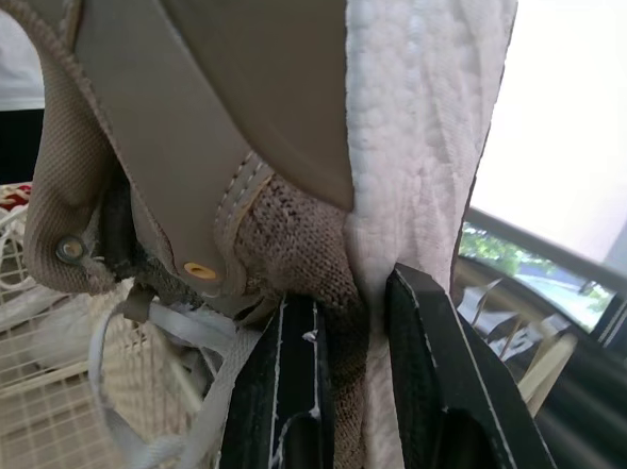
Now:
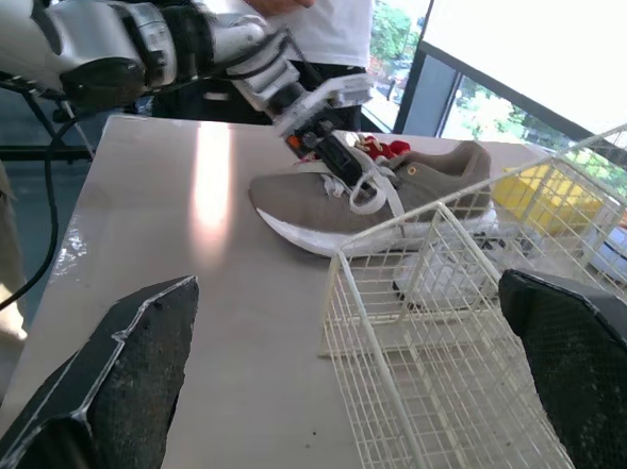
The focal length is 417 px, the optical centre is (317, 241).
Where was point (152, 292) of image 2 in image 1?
on the gripper
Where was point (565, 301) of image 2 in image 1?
on the gripper
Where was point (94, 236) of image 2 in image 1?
out of view
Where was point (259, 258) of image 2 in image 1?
out of view
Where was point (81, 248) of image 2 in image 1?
out of view
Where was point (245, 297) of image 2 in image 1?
out of view
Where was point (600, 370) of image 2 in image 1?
on the gripper
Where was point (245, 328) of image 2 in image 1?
out of view
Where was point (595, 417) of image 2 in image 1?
on the gripper
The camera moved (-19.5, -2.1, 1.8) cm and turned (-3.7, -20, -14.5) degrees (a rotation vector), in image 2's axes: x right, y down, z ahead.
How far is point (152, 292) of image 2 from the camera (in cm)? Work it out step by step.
In image 1: it moves with the camera, so can't triangulate
Depth ≈ 8.2 cm
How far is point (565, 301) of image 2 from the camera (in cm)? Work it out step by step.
In image 1: it moves with the camera, so can't triangulate
Depth ≈ 7.8 cm
